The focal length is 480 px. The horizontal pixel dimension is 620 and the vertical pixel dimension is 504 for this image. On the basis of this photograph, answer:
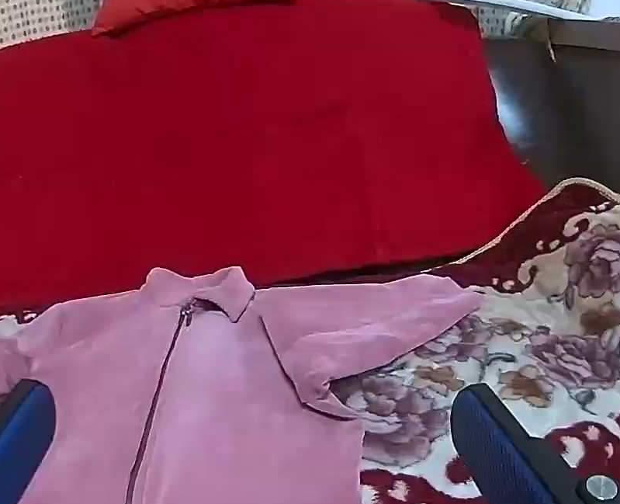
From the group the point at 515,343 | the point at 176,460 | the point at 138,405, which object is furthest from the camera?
the point at 515,343

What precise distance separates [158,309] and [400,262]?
384mm

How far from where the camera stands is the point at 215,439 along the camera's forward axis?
1.312ft

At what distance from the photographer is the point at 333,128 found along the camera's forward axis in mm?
797

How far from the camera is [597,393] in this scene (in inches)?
17.43

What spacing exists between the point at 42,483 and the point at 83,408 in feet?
0.35

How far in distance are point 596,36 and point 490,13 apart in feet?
1.03

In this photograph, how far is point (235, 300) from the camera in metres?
0.60

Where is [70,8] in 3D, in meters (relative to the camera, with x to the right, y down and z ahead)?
(-0.560, -0.589, 0.928)

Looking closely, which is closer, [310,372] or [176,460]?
[176,460]

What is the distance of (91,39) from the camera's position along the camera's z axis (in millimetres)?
798

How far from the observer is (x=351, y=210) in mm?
771

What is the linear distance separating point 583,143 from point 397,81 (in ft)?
1.50

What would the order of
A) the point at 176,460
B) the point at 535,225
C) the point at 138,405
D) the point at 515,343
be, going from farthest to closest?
the point at 535,225 → the point at 515,343 → the point at 138,405 → the point at 176,460

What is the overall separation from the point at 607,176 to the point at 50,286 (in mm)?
1094

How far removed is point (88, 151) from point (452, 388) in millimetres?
697

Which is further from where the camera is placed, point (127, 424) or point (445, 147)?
point (445, 147)

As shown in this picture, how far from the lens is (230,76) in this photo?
79.6cm

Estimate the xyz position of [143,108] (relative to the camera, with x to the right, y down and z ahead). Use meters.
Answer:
(-0.294, -0.258, 0.784)

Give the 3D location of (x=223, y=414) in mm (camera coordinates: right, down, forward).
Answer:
(-79, 155, 429)

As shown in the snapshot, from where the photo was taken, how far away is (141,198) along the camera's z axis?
761mm

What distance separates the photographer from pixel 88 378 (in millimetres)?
487
